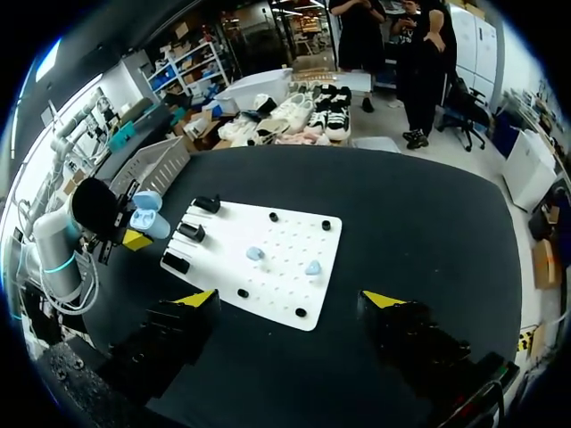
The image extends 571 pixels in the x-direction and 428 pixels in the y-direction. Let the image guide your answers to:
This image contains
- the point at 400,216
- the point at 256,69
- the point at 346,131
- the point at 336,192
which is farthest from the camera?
the point at 256,69

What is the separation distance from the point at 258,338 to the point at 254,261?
0.350 feet

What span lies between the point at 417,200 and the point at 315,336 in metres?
0.258

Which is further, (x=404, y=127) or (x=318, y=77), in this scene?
(x=404, y=127)

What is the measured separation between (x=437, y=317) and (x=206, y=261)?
34.6 cm

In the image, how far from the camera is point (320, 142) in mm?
639

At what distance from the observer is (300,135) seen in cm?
69.9

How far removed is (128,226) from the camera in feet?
1.337

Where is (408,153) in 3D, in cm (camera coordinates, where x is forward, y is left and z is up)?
(131.0, -102.2, 60.5)

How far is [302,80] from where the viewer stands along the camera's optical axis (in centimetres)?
104.3

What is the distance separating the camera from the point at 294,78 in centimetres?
110.8

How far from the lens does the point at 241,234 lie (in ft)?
0.943

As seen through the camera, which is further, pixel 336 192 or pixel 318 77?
pixel 318 77

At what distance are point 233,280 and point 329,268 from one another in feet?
0.437

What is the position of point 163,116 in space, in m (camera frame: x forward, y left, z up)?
(1.026, 0.961, 0.824)

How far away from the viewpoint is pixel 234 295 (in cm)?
23.7

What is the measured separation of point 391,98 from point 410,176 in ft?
8.678

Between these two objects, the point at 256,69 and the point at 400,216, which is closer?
the point at 400,216

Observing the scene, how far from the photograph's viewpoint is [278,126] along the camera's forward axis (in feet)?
2.576

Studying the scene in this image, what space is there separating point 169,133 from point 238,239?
1.465 meters

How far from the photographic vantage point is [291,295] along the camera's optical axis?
22.2 centimetres

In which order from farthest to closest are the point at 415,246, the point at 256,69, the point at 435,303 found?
the point at 256,69
the point at 415,246
the point at 435,303

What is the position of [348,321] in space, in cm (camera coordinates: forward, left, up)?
(19.6, -7.0, -11.7)
